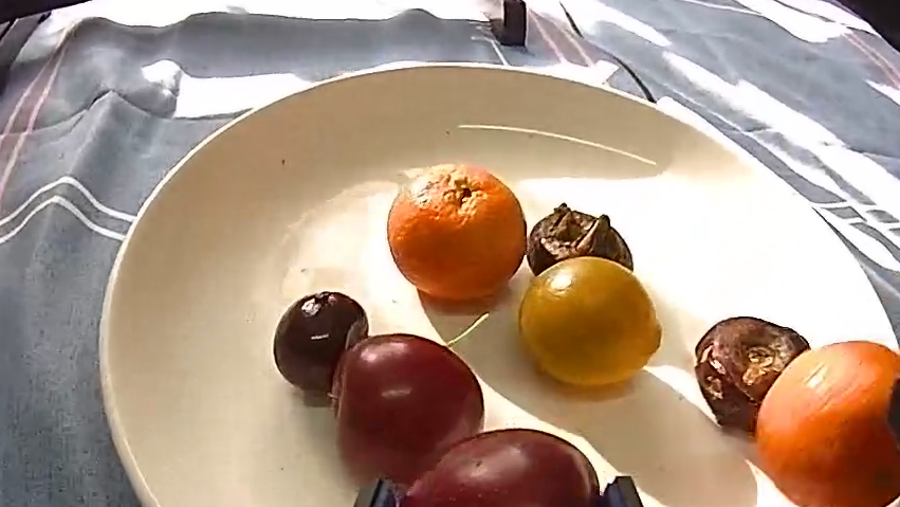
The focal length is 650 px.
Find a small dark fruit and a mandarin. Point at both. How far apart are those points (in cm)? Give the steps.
Small dark fruit: at (317, 340), depth: about 16.9 cm
Mandarin: at (456, 233), depth: about 19.1 cm
Offset across the image: about 4.8 cm
Depth offset = 19.1 - 16.9 = 2.2 cm
Straight-line distance = sqrt(offset across the image^2 + depth offset^2) = sqrt(4.8^2 + 2.2^2) = 5.3 cm
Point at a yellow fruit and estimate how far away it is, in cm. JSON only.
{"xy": [588, 321], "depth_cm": 18.0}
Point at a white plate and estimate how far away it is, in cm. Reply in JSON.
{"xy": [185, 404], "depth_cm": 16.1}
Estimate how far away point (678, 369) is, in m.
0.212
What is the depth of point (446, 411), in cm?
15.4
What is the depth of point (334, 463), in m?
0.170
